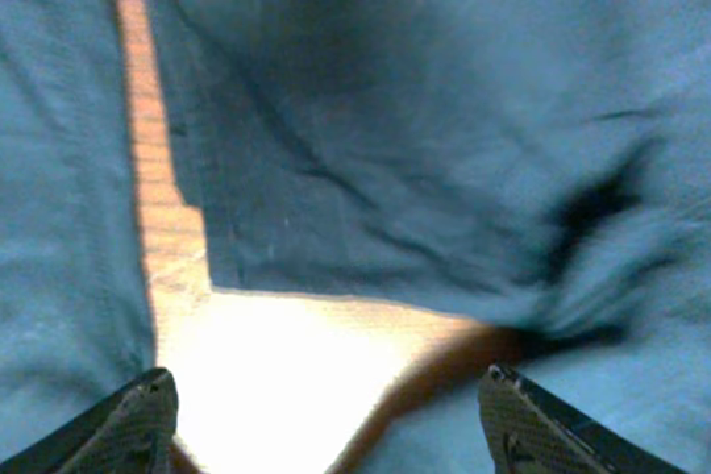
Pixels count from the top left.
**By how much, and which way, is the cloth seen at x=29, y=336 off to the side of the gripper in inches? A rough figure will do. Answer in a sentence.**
The left/right displacement of the cloth seen at x=29, y=336 relative to the tool tip is 5 inches left.

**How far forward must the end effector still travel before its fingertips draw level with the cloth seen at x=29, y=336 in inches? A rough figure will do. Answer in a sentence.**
Looking down the gripper's axis, the fingertips are behind the cloth seen at x=29, y=336 by 3 inches.

